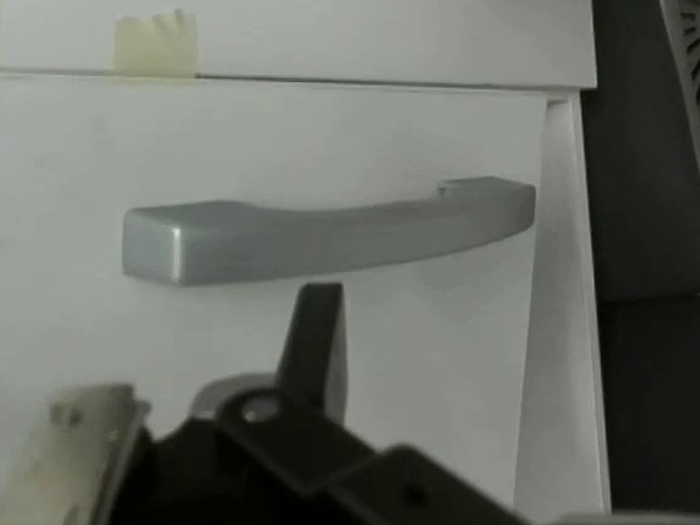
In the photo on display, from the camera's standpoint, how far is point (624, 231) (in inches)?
17.56

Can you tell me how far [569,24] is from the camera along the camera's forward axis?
36.6 centimetres

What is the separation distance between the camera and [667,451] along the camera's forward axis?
1.384 feet

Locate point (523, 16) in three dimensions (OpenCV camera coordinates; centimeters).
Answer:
(6.7, -9.6, 34.6)

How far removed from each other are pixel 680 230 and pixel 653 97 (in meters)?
0.07

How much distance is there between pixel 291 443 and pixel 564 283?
31.4 cm

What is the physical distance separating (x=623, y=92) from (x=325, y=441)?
34.9 centimetres

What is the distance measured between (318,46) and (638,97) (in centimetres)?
20.2

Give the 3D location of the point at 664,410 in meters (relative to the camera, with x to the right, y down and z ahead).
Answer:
(0.151, 0.071, 0.429)

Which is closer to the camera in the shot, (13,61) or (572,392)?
(13,61)

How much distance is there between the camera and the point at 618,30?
414mm

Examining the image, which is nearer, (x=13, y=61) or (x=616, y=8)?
(x=13, y=61)

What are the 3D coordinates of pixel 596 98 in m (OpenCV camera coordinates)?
(0.117, -0.078, 0.421)

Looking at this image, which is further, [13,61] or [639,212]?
[639,212]

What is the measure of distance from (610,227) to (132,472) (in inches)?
14.74

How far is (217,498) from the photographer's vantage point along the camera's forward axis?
0.11 metres

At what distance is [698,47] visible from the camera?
84.3cm

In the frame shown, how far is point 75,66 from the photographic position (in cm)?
22.0

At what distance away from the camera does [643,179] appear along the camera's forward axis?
1.400 feet

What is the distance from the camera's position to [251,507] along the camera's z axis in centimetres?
11.1
